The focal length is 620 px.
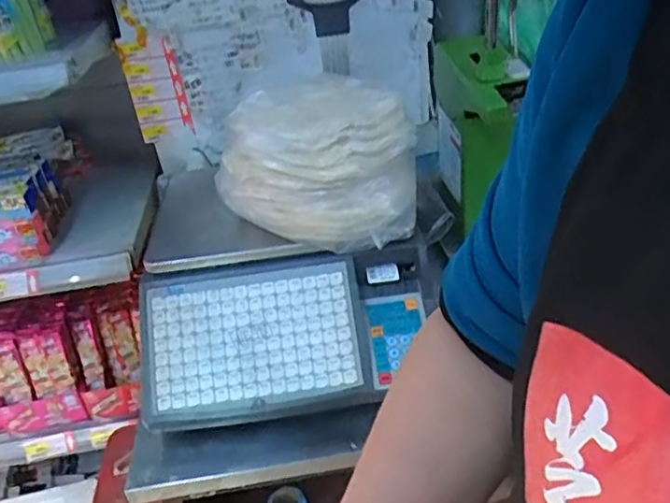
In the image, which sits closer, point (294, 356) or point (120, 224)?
point (294, 356)

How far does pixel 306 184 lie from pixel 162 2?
709 mm

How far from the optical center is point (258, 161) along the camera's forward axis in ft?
2.297

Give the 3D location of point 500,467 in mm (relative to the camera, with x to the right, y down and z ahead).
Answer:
(97, 127, 365)

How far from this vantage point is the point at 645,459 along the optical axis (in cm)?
18.8

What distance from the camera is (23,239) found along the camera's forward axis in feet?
3.050

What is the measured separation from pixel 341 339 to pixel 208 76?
2.269 feet

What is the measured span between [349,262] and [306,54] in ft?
1.835

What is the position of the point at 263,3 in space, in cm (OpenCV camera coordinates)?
(-13.5, -46.4, 116.4)

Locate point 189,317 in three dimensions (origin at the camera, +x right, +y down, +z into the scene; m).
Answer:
(-0.170, 0.077, 0.724)

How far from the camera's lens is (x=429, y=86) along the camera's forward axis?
1.266 m

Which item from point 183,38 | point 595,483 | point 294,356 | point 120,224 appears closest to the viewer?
point 595,483

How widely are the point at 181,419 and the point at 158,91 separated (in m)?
0.707

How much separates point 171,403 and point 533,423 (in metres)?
0.536

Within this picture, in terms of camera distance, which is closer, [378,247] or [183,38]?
[378,247]

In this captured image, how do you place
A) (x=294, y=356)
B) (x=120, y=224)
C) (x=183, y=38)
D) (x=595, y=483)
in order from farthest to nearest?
(x=183, y=38)
(x=120, y=224)
(x=294, y=356)
(x=595, y=483)

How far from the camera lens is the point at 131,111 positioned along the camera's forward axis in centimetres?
150.6

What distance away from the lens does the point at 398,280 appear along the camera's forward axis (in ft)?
2.530

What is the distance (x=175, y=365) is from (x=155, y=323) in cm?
5.4

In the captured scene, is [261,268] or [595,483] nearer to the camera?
[595,483]

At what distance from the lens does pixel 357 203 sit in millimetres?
715

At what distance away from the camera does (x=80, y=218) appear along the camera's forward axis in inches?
42.43

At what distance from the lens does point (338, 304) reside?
73.2cm
